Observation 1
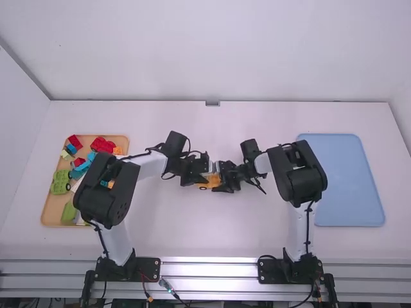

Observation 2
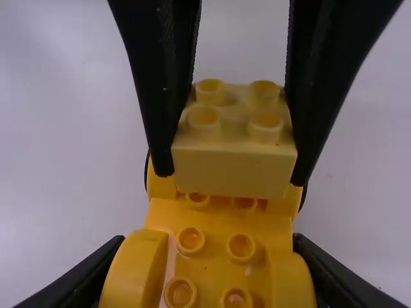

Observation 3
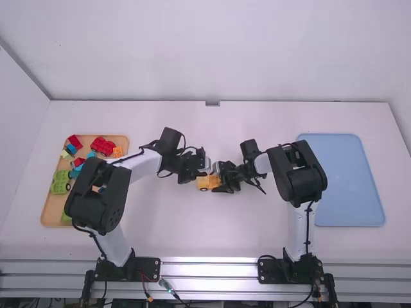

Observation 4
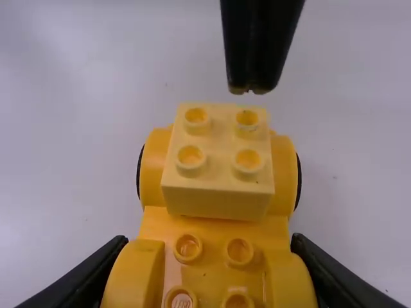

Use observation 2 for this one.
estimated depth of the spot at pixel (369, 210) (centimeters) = 10.8
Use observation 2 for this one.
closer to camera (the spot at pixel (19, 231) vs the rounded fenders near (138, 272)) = rounded fenders near (138, 272)
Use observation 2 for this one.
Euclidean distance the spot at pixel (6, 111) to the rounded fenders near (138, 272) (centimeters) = 15.2
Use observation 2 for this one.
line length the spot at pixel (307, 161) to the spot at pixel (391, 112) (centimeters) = 11.0
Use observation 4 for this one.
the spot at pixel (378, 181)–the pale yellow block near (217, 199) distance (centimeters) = 8.7
